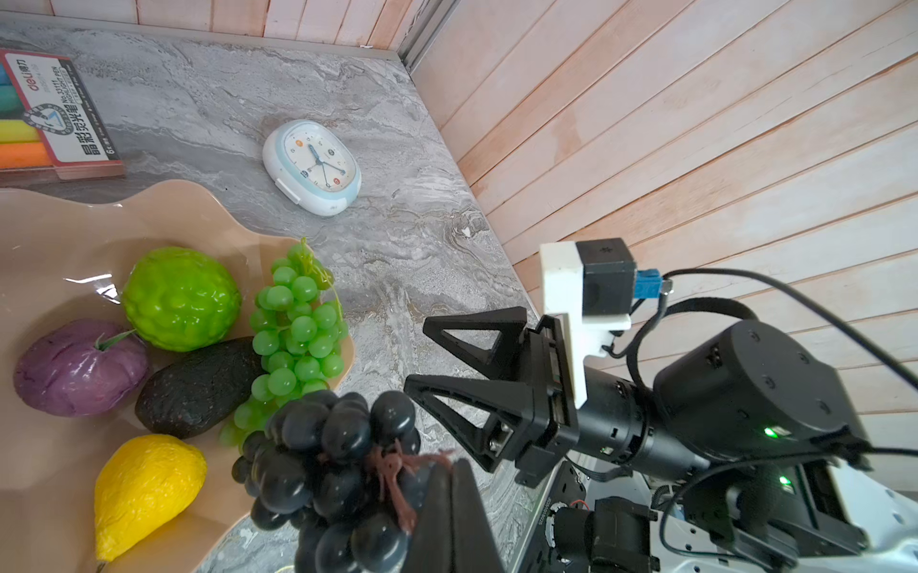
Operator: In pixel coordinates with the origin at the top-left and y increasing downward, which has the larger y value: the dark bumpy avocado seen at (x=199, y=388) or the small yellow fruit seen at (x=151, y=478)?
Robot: The small yellow fruit.
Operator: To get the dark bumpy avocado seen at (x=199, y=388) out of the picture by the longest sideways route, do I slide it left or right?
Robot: Right.
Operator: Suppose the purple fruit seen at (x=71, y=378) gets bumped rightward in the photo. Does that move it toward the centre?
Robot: Yes.
